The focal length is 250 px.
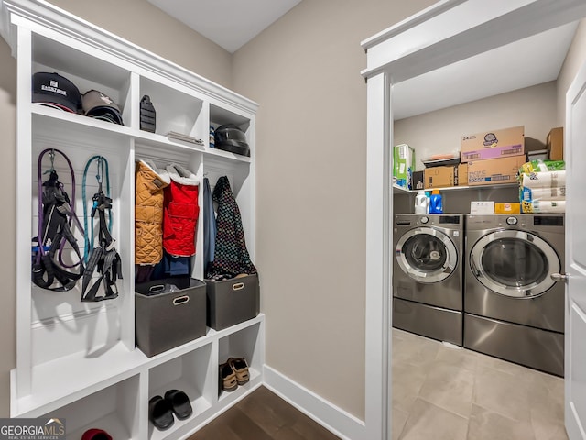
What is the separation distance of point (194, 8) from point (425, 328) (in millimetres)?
3463

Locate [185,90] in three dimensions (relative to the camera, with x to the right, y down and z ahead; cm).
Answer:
(-67, -81, 156)

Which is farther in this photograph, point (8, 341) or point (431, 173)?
point (431, 173)

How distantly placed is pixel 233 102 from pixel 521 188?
2.57 metres

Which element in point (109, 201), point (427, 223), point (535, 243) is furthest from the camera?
point (427, 223)

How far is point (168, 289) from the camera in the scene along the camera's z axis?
61.9 inches

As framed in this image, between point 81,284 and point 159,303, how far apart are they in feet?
1.57

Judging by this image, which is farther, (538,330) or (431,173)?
(431,173)

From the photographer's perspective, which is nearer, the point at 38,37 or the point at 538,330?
the point at 38,37

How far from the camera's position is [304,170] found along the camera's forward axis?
1631 mm

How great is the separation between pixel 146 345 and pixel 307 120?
1.59 meters

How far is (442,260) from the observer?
261cm

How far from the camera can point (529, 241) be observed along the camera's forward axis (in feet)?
6.92

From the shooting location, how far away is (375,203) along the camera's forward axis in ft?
4.22

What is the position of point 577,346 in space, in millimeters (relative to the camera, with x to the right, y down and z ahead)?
(1405, 622, 1240)

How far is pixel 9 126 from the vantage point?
1.22m

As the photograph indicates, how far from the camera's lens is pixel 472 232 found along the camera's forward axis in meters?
2.40

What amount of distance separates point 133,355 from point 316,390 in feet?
3.54

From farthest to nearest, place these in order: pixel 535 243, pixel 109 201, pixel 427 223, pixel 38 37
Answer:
pixel 427 223, pixel 535 243, pixel 109 201, pixel 38 37

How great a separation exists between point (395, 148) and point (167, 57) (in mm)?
2640

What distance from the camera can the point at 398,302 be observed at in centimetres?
290

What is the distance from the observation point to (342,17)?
1440 mm

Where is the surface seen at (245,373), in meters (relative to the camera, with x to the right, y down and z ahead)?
(-0.33, 1.07, 1.75)
